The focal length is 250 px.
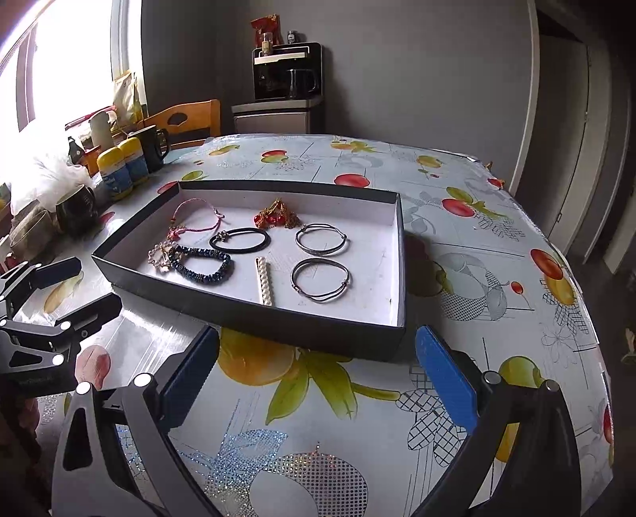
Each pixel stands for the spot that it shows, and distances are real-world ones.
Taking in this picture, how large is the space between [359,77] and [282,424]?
1.478 meters

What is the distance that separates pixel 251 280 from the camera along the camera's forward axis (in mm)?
204

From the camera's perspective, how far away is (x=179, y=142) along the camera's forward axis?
2.427 feet

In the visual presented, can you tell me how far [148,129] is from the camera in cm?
42.3

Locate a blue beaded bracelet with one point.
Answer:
(205, 263)

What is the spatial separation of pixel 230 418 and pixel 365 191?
0.778 ft

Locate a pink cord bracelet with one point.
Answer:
[198,214]

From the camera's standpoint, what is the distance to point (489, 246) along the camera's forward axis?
0.235 metres

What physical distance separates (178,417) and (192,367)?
0.88 inches

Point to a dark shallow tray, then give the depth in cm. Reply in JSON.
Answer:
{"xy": [253, 315], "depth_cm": 14.4}

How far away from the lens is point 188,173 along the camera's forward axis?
43.8 centimetres

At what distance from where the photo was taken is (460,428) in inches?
4.12

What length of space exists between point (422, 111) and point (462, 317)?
1371mm

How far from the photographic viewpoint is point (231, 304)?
0.463 feet

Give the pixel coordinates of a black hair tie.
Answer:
[240,240]

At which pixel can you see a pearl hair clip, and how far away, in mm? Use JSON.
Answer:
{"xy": [264, 284], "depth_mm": 195}

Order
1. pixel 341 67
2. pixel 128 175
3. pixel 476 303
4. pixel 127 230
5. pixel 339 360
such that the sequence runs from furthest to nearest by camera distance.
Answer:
pixel 341 67 > pixel 128 175 > pixel 127 230 > pixel 476 303 > pixel 339 360

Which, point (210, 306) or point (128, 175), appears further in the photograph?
point (128, 175)

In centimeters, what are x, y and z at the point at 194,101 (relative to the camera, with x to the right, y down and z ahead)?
(-69.6, -92.3, 107.2)

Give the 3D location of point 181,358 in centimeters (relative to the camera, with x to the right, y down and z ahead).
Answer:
(-5.1, 3.8, 7.8)

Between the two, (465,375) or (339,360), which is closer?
(465,375)

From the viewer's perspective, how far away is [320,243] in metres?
0.239
